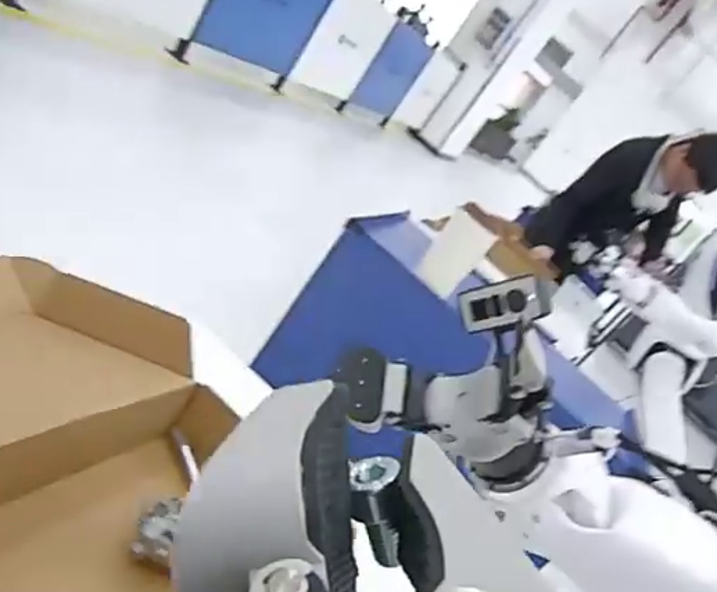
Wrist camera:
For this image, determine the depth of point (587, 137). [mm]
7320mm.
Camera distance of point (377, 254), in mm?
1086mm.
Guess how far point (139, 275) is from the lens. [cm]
225.0cm.
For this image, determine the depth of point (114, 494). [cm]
53.7cm.
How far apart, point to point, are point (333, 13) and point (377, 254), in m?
4.709m.
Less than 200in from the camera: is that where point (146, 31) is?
Yes.
